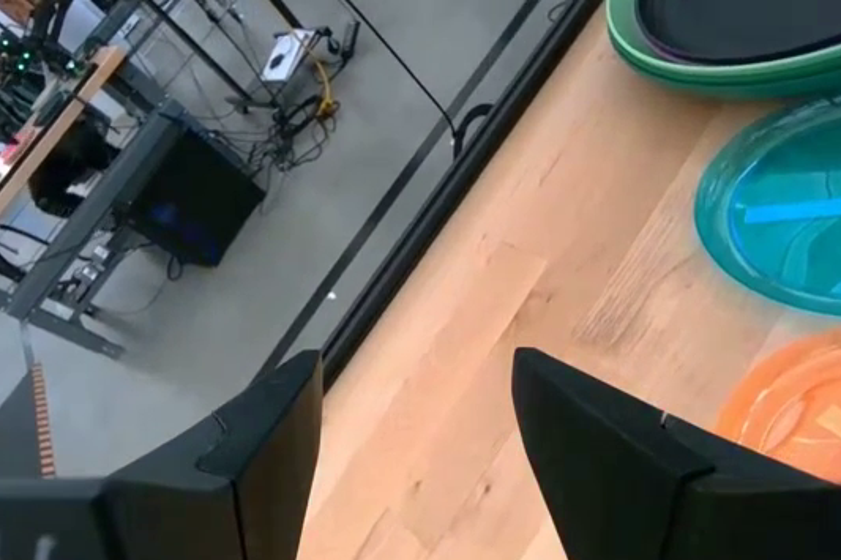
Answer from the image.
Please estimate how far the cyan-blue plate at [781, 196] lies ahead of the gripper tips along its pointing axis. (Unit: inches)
8.5
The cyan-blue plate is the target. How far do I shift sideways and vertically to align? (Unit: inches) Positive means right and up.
9.6, 0.1
